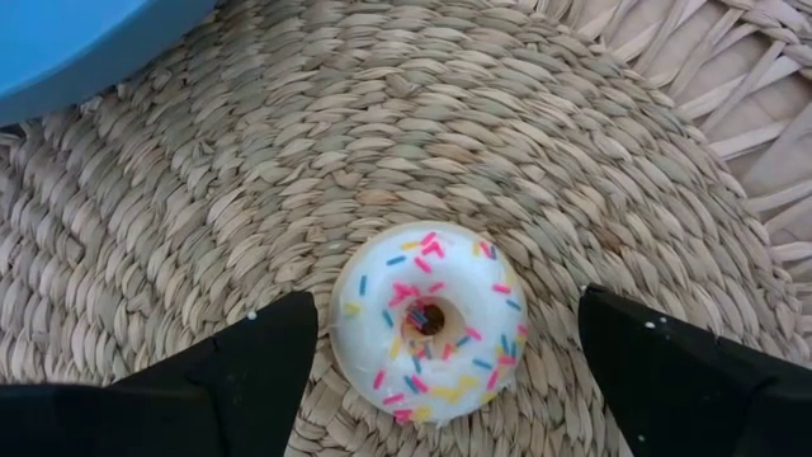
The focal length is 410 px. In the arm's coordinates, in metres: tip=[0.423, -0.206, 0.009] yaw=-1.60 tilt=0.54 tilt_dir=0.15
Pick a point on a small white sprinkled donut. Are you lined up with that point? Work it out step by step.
Small white sprinkled donut: pixel (426, 302)
Going straight down, the gripper lands at: (448, 301)
Gap right in the picture ≈ -0.005 m
Gap up in the picture ≈ -0.001 m
Picture right, in the arm's axes = (cos(yaw), sin(yaw)) = (cos(-1.60), sin(-1.60)) = (-0.029, -1.000)
Picture up, in the arm's axes = (-sin(yaw), cos(yaw)) = (1.000, -0.029)
Move = gap right × picture right + gap up × picture up = -0.005 × (-0.029, -1.000) + (-0.001) × (1.000, -0.029) = (-0.001, 0.005) m
New position = tip + move = (0.423, -0.206) + (-0.001, 0.005) = (0.422, -0.201) m
Length of the move = √((-0.001)² + 0.005²) = 0.005 m
Lined up (within 0.02 m)? 0.005 < 0.02, so yes
